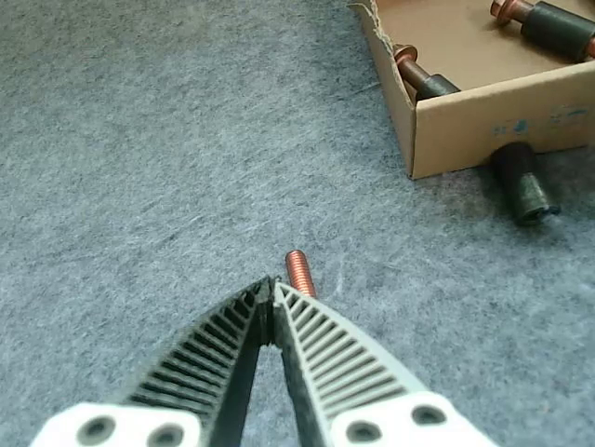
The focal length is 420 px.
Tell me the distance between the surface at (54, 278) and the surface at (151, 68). 15.7 cm
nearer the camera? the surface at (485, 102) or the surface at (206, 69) the surface at (485, 102)
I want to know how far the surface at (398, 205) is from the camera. 20.6 cm
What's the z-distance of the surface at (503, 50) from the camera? 23.5 cm
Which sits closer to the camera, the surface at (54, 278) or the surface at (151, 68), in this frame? the surface at (54, 278)
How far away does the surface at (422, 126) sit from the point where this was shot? 17.4 cm
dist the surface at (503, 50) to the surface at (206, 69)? 18.3 cm
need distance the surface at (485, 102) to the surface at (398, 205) 6.1 cm
